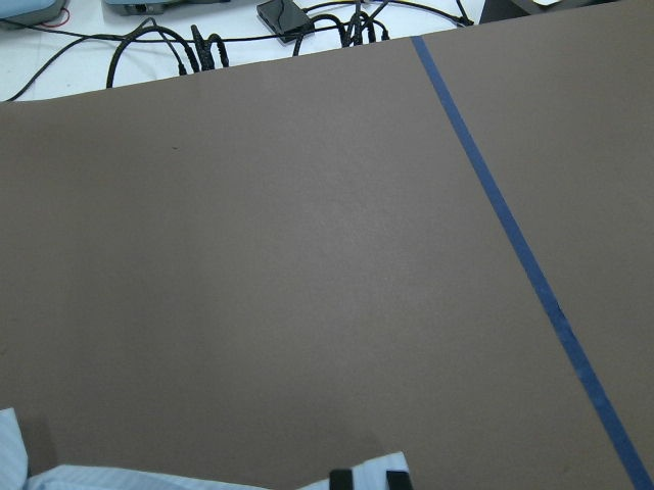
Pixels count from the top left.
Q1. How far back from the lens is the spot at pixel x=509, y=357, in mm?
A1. 272 millimeters

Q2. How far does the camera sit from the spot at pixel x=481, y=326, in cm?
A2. 28 centimeters

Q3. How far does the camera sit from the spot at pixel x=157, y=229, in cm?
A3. 32 centimeters

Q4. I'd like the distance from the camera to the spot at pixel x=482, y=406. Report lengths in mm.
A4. 258 millimeters

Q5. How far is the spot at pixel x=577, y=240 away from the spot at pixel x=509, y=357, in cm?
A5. 10 centimeters

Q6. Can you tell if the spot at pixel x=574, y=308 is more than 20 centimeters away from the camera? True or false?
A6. true

